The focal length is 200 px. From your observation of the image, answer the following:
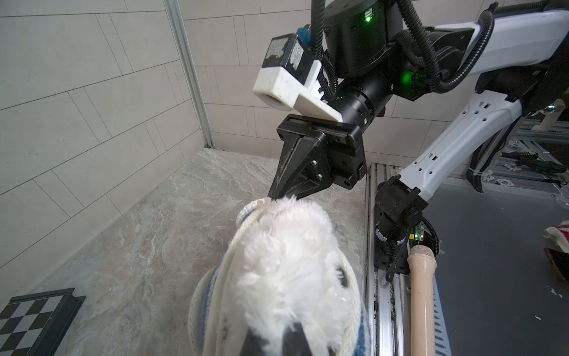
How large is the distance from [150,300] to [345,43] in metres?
0.545

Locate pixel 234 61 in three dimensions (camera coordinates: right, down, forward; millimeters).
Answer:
(-148, -432, 720)

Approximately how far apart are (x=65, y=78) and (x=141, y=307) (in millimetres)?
537

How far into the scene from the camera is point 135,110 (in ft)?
2.095

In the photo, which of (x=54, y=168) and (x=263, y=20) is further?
(x=263, y=20)

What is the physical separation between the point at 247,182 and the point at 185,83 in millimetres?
459

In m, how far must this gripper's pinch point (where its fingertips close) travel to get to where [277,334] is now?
0.031

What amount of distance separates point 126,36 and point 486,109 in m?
0.875

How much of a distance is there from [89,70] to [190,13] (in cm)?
36.7

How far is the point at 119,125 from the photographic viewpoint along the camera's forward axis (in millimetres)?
603

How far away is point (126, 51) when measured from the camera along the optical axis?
585 mm

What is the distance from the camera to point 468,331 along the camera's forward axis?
0.353 metres

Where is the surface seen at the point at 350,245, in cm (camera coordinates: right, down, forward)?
(19.1, 13.2, 50.1)

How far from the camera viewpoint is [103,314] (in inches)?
16.36

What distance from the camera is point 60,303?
0.398m

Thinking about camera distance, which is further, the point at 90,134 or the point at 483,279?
the point at 90,134

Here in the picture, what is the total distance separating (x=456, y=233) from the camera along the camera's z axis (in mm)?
500

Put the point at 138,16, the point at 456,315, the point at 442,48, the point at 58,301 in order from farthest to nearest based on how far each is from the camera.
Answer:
the point at 138,16 > the point at 58,301 > the point at 456,315 > the point at 442,48

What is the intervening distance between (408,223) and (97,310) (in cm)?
68.1

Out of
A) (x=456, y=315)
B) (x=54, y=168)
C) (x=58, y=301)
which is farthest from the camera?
(x=54, y=168)

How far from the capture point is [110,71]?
21.99 inches

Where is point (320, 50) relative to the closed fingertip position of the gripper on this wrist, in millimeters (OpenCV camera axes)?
(40, -163, 78)

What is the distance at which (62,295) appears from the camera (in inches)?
16.17

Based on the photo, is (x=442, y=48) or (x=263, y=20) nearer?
(x=442, y=48)

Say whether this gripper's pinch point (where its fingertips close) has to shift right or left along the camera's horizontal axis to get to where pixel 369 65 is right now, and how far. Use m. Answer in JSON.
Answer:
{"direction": "right", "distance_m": 0.101}

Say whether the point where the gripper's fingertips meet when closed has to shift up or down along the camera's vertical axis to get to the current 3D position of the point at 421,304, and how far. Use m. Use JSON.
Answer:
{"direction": "down", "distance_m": 0.144}

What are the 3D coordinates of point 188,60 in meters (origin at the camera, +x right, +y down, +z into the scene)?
(-0.328, -0.462, 0.759)
